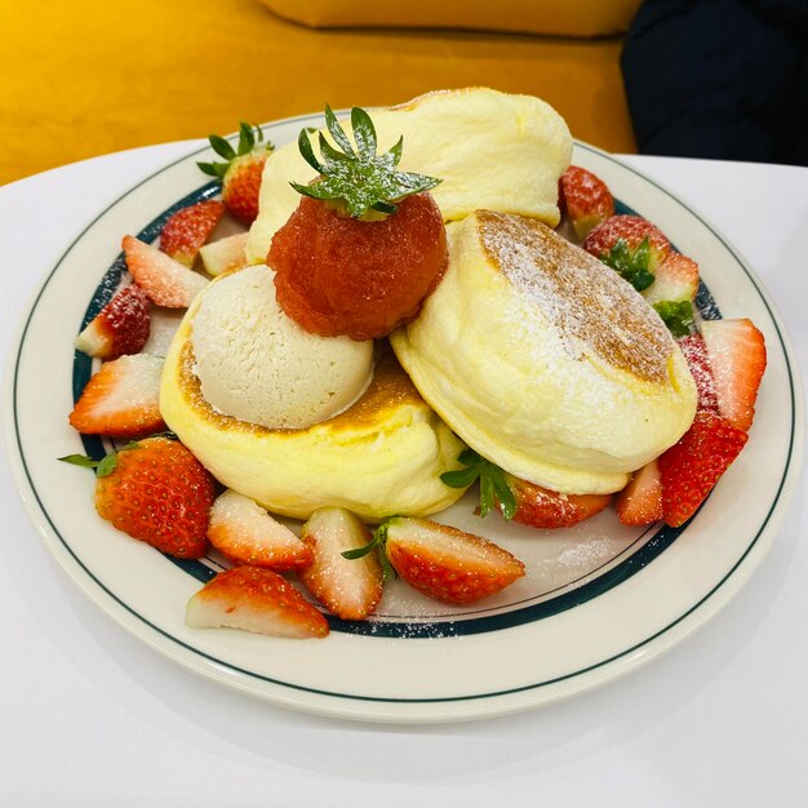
**distance camera the souffle pancake at (x=546, y=358)
Reply in plain English.**
Looks like 37.7 cm.

**What is the depth value of pixel (x=635, y=418)? Reply in plain English.**
Somewhere near 38.5 cm.

**Is the scoop of vanilla ice cream less than 71 cm out from the lens?**
Yes.

**What's the range from the camera to pixel (x=440, y=473)? Reply in plain English.**
Approximately 41.5 cm.

**How far back from the lens is the halved strawberry at (x=254, y=606)? Reply in plain English.**
Estimated at 36.7 cm.

**Looking at this photo, what's the depth of the dessert on plate? Reply in plain English.**
Somewhere near 41.2 cm.

